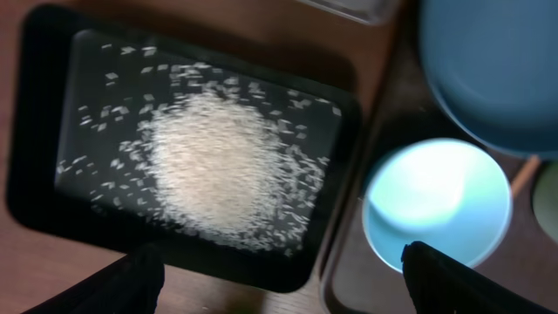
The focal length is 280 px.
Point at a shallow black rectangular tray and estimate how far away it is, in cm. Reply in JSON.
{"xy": [53, 213], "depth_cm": 26.6}
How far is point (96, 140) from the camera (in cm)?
26.3
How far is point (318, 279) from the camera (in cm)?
29.5
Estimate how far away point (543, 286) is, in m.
0.295
